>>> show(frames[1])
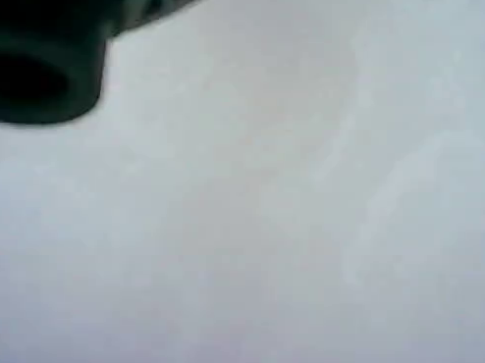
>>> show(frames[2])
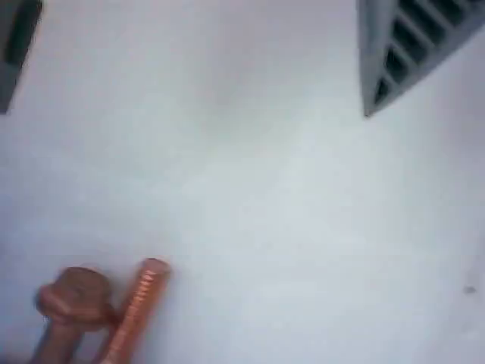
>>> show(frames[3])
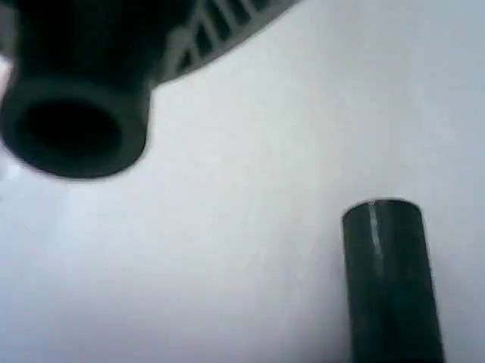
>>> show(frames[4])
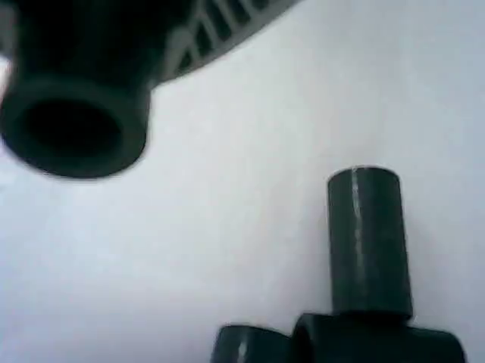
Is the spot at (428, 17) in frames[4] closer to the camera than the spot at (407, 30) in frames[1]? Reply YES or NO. YES.
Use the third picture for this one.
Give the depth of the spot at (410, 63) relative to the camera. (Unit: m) 0.160
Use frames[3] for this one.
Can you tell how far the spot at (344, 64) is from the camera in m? 0.161
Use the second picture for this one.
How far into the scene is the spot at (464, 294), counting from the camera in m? 0.163
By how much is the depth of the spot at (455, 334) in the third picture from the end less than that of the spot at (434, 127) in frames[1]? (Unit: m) 0.054
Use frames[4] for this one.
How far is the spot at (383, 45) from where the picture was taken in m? 0.163
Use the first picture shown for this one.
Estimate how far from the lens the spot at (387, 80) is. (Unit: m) 0.202
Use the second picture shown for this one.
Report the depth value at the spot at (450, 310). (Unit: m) 0.160
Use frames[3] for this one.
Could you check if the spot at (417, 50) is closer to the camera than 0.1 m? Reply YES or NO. NO.
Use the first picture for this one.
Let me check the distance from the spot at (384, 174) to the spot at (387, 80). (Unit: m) 0.046
